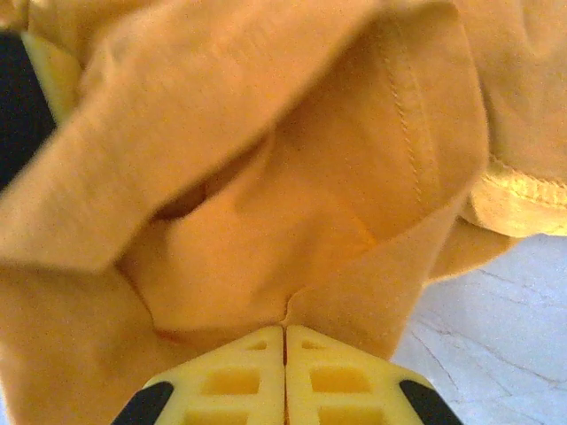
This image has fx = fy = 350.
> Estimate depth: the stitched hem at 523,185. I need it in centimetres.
9.6 cm.
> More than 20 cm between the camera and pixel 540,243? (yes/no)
No.
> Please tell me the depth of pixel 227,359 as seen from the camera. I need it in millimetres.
73 mm.
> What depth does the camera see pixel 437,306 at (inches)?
4.9 in.
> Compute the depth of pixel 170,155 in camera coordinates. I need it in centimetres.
8.5 cm.
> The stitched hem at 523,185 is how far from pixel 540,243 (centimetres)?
3.2 cm.
